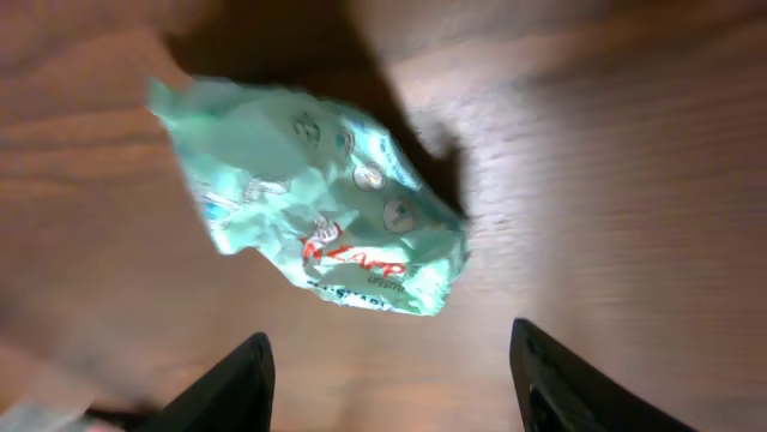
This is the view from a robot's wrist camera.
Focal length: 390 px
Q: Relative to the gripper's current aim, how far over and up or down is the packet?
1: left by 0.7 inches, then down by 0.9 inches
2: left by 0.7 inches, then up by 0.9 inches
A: 2
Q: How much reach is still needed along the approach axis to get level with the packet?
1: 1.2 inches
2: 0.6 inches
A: 1
